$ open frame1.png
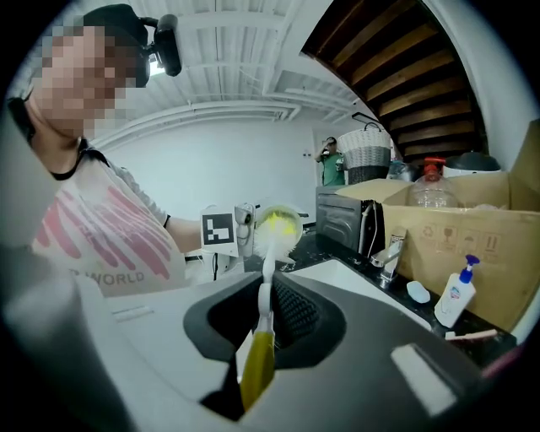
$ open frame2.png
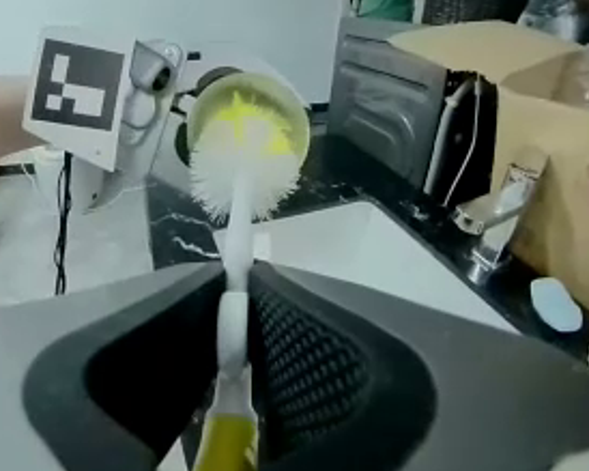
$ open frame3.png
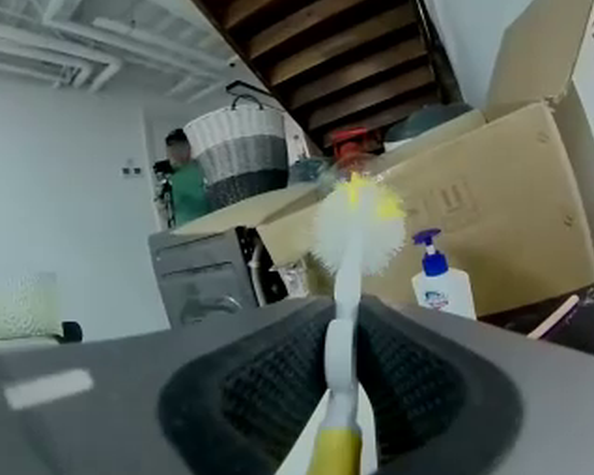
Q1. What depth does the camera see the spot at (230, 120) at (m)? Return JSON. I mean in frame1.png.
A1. {"value_m": 1.92}

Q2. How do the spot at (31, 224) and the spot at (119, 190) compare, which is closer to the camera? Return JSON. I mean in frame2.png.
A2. {"value": "spot at (31, 224)"}

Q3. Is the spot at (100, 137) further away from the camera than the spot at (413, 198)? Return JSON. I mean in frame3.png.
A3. {"value": true}

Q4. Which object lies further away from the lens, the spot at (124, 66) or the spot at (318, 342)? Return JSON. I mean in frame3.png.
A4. {"value": "spot at (124, 66)"}

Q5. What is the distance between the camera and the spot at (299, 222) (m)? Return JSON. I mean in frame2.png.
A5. {"value_m": 0.56}

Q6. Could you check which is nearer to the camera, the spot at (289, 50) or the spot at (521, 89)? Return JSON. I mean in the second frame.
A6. {"value": "spot at (521, 89)"}

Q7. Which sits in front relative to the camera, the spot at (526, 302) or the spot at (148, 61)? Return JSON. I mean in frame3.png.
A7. {"value": "spot at (526, 302)"}

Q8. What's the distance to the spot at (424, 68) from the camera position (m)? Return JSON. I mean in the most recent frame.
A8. {"value_m": 1.73}

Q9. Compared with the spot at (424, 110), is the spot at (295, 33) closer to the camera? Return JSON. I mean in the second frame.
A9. {"value": false}

